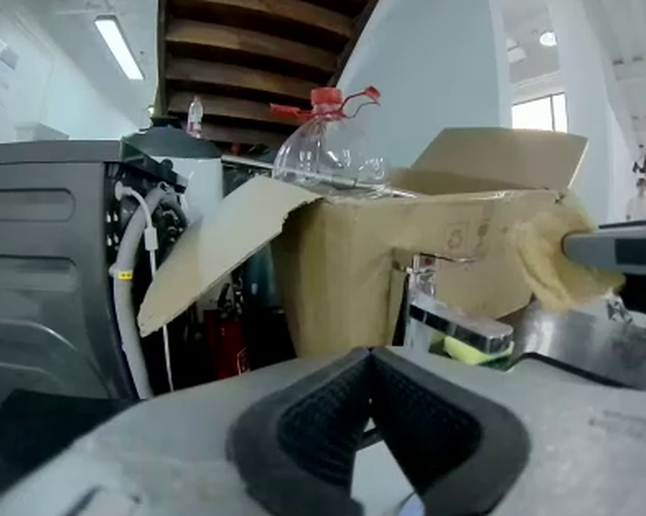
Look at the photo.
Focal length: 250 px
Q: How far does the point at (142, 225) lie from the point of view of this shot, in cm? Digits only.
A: 35.5
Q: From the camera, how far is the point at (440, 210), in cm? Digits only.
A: 29.8
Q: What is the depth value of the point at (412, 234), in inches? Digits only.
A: 11.8
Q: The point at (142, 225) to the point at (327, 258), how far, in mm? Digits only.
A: 297
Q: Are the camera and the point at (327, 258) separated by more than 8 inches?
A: yes
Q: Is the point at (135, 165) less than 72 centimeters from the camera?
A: yes
